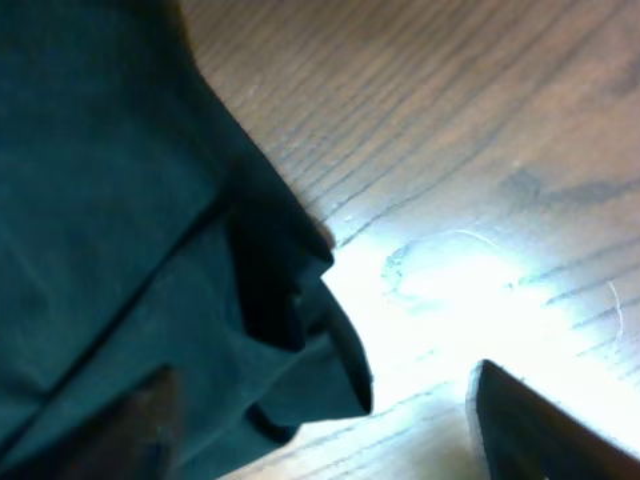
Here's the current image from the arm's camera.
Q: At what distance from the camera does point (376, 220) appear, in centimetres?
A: 18.8
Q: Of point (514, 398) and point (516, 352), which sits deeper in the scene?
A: point (516, 352)
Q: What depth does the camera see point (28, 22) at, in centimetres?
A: 16.8
